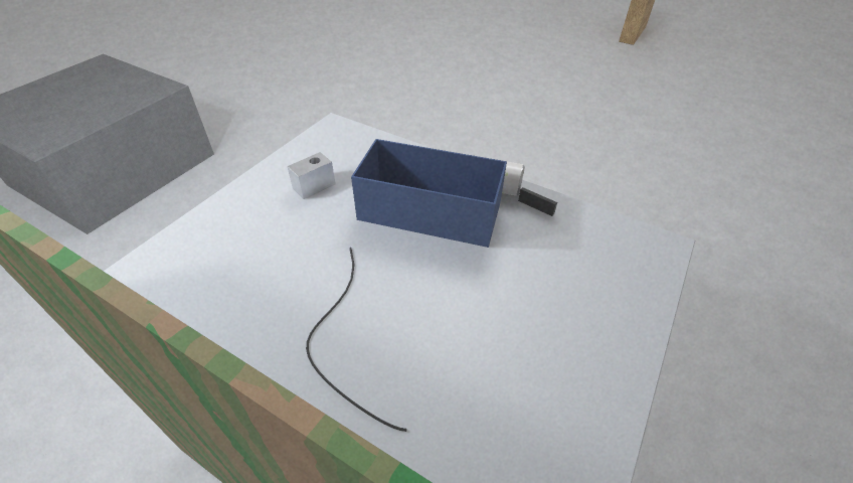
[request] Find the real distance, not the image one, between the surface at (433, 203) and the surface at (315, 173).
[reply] 0.272 m
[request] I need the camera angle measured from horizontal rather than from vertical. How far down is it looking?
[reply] 46 degrees
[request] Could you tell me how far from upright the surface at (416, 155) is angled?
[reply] 0 degrees
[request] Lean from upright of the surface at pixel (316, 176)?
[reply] 0 degrees
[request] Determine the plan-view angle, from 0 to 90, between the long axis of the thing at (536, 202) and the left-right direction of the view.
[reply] 37 degrees
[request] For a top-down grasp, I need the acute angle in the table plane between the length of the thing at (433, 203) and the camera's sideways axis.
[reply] 16 degrees
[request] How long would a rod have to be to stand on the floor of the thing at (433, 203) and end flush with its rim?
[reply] 0.104 m
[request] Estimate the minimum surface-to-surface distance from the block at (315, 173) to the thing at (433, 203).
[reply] 0.086 m
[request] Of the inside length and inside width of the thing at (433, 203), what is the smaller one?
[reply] 0.123 m
